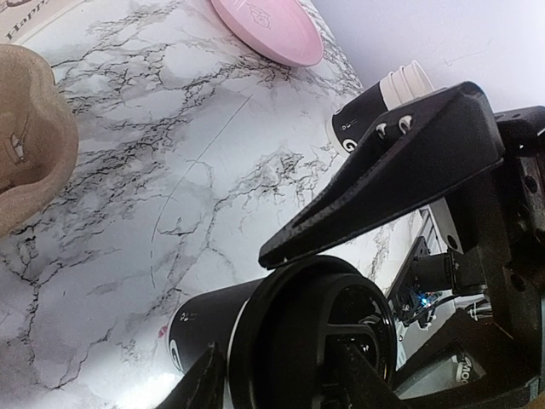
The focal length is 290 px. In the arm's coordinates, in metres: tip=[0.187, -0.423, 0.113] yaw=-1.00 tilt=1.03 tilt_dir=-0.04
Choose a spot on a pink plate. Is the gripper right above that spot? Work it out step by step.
Pink plate: pixel (275, 27)
Going straight down, the gripper lands at: (280, 359)
Offset right in the image ≈ 0.090 m
Offset up in the image ≈ 0.379 m
Image right, in the arm's axes = (cos(yaw), sin(yaw)) = (cos(-1.00), sin(-1.00)) = (0.540, -0.841)
Image up, in the arm's axes = (-sin(yaw), cos(yaw)) = (0.841, 0.540)
Move = offset right × image right + offset up × image up = 0.090 × (0.540, -0.841) + 0.379 × (0.841, 0.540) = (0.367, 0.129) m
New position = tip + move = (0.187, -0.423) + (0.367, 0.129) = (0.554, -0.294) m
Length of the move = √(0.367² + 0.129²) = 0.389 m
Lined up (within 0.02 m)? 0.389 ≥ 0.02, so no
